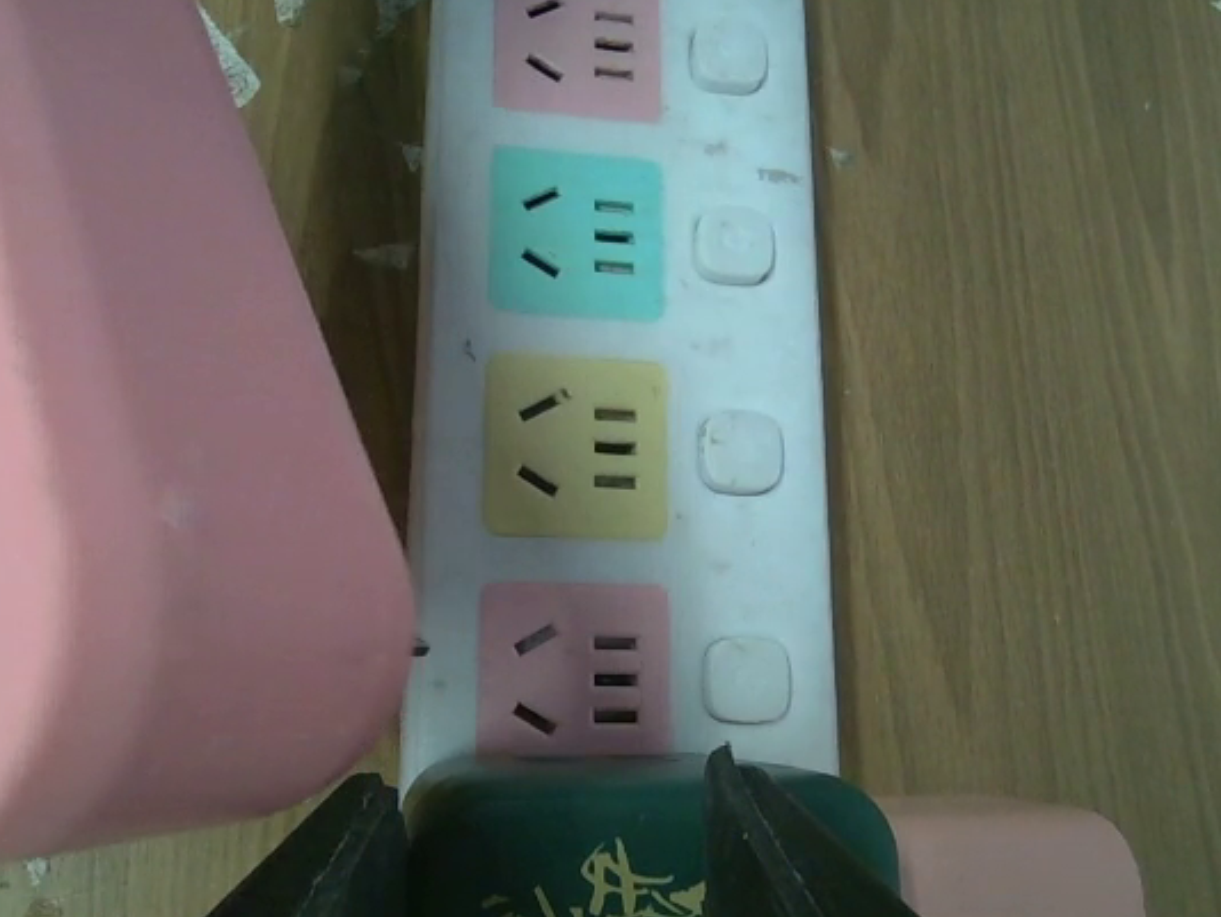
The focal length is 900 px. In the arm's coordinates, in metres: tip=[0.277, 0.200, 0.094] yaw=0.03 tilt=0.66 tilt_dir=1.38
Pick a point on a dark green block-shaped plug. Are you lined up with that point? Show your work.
Dark green block-shaped plug: pixel (563, 876)
Where the gripper would land if lowered vertically: (556, 820)
Error right in the image ≈ 0.000 m
Error up in the image ≈ -0.006 m
Image right, in the arm's axes = (cos(yaw), sin(yaw)) = (cos(0.03), sin(0.03)) = (1.000, 0.030)
Image up, in the arm's axes = (-sin(yaw), cos(yaw)) = (-0.030, 1.000)
Move = error right * image right + error up * image up = 0.000 * (1.000, 0.030) + (-0.006) * (-0.030, 1.000) = (0.000, -0.006) m
Target = tip + move = (0.277, 0.200) + (0.000, -0.006) = (0.277, 0.194) m
Length of the move = sqrt(0.000^2 + (-0.006)^2) = 0.006 m
Lined up (within 0.02 m)? 0.006 < 0.02, so yes
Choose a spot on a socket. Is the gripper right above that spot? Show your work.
Socket: pixel (607, 476)
Where the gripper would land if lowered vertically: (556, 820)
Error right in the image ≈ 0.020 m
Error up in the image ≈ 0.050 m
Image right, in the arm's axes = (cos(yaw), sin(yaw)) = (cos(0.03), sin(0.03)) = (1.000, 0.030)
Image up, in the arm's axes = (-sin(yaw), cos(yaw)) = (-0.030, 1.000)
Move = error right * image right + error up * image up = 0.020 * (1.000, 0.030) + 0.050 * (-0.030, 1.000) = (0.018, 0.051) m
Target = tip + move = (0.277, 0.200) + (0.018, 0.051) = (0.295, 0.251) m
Length of the move = sqrt(0.018^2 + 0.051^2) = 0.054 m
Lined up (within 0.02 m)? 0.054 >= 0.02, so no
